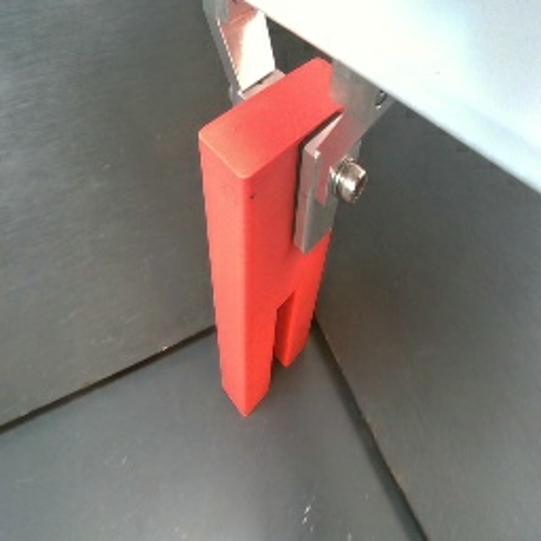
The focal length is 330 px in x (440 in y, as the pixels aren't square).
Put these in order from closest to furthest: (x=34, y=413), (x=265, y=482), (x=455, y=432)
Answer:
1. (x=455, y=432)
2. (x=265, y=482)
3. (x=34, y=413)

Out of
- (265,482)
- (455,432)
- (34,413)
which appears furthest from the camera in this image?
(34,413)

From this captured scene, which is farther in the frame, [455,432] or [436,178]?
[436,178]

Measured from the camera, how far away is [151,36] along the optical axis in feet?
0.710

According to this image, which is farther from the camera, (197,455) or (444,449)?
(197,455)

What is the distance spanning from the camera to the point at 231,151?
0.114 meters

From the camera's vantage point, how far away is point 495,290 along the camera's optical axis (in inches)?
6.86

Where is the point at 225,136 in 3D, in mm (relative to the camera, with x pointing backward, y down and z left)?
(-118, -36, 14)

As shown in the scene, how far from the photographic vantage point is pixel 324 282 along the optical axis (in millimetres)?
244

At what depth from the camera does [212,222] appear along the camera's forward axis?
0.137 m

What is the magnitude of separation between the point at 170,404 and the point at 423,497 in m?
0.158

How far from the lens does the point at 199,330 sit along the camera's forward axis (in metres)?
0.241

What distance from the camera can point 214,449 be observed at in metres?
0.208

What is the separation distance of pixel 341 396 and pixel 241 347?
0.086 m

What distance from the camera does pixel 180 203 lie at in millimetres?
230

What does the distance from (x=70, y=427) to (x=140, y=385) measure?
46mm

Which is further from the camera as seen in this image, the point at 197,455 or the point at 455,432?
the point at 197,455

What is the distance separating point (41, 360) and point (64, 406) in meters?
0.029

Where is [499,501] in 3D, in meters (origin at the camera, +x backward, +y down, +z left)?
(-0.157, 0.082, -0.113)

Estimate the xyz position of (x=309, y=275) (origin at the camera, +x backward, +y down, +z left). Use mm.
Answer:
(-194, 1, -27)

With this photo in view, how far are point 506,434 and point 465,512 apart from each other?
36 millimetres

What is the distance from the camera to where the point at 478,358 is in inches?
6.82

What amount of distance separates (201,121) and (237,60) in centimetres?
10.8
